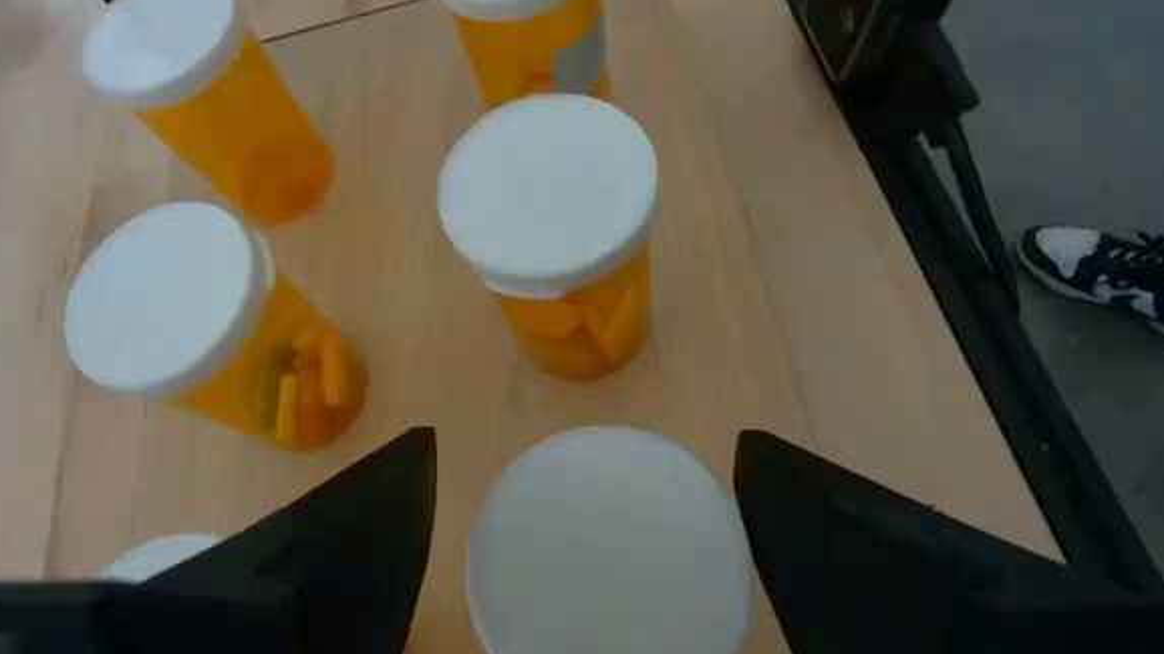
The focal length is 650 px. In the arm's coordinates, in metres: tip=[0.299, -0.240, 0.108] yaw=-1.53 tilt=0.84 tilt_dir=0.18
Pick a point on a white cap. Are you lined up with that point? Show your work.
White cap: at (607, 550)
Spot straight below the gripper: (598, 465)
Error right in the picture ≈ 0.001 m
Error up in the picture ≈ -0.016 m
Picture right, in the arm's axes = (cos(yaw), sin(yaw)) = (cos(-1.53), sin(-1.53)) = (0.041, -0.999)
Picture up, in the arm's axes = (-sin(yaw), cos(yaw)) = (0.999, 0.041)
Move = error right × picture right + error up × picture up = 0.001 × (0.041, -0.999) + (-0.016) × (0.999, 0.041) = (-0.016, -0.002) m
Target = tip + move = (0.299, -0.240) + (-0.016, -0.002) = (0.283, -0.242) m
Length of the move = √((-0.016)² + (-0.002)²) = 0.016 m
Lined up (within 0.02 m)? 0.016 < 0.02, so yes
